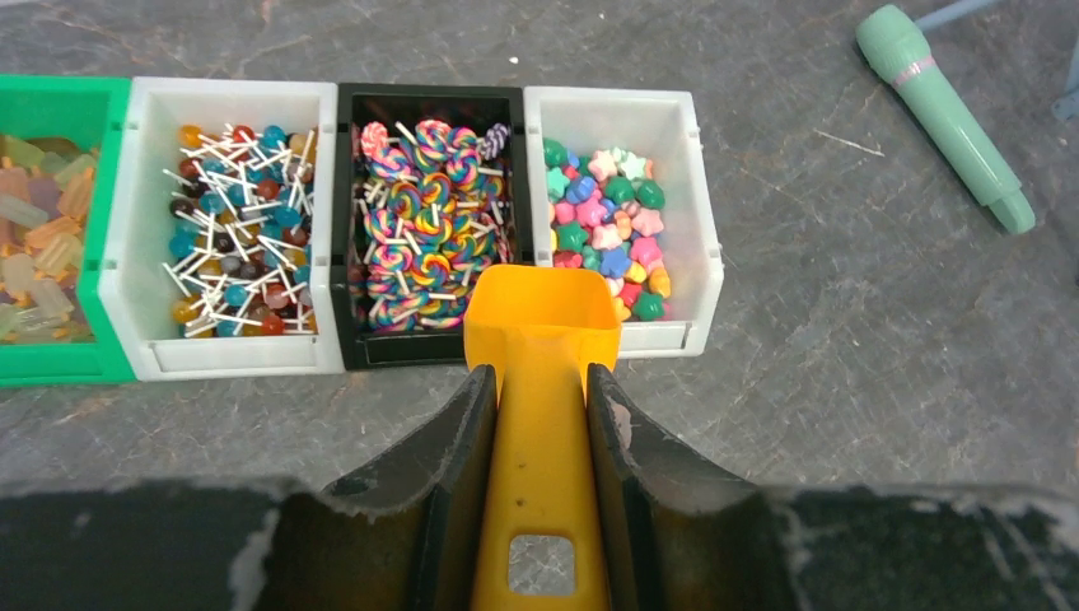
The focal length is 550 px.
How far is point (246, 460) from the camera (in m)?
0.352
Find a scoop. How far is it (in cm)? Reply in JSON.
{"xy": [556, 344], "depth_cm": 16.3}
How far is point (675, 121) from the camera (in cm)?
38.9
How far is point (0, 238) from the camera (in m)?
0.345
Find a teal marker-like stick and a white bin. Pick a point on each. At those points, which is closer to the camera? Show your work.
Teal marker-like stick: pixel (893, 43), depth ~ 48.8 cm
White bin: pixel (173, 102), depth ~ 34.4 cm
Comparison: 34.4 < 48.8
Closer: white bin
